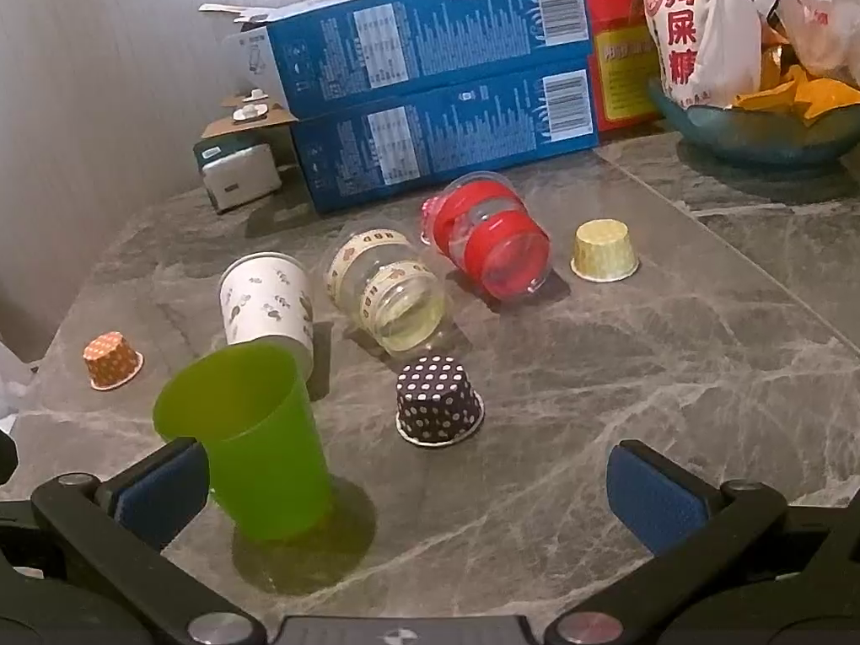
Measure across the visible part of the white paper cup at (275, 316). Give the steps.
Actual size ≈ 6.0 cm
Opposite edges: (222, 316), (313, 316)
Size in the image = 313 - 222 = 91 px
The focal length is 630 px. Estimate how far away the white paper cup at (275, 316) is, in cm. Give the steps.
Distance from the camera = focal length × actual size / size in the image = 630 × 6.0 / 91 = 41.5 cm
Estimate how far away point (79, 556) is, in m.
0.068
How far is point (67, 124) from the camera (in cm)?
75.1
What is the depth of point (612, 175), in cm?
55.9
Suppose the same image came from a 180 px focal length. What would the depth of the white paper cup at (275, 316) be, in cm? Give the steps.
Distance from the camera = focal length × actual size / size in the image = 180 × 6.0 / 91 = 11.9 cm
